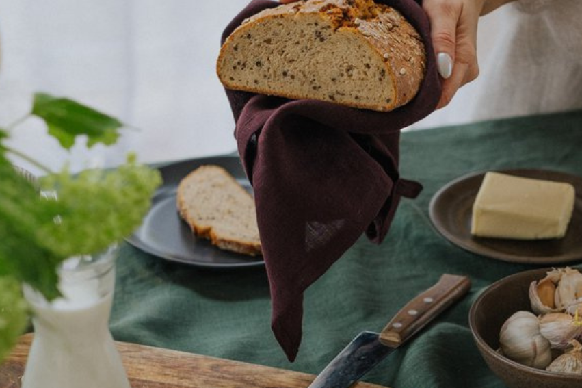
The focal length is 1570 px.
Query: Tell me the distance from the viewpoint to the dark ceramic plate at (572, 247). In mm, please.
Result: 1488 mm
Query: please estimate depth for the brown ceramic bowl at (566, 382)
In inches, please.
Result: 48.0 in
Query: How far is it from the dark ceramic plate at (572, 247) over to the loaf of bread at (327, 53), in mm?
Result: 333 mm
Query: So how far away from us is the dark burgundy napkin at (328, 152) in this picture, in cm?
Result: 129.9 cm
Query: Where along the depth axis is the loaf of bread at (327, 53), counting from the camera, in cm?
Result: 129.9 cm
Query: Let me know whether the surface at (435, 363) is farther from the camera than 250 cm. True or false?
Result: False
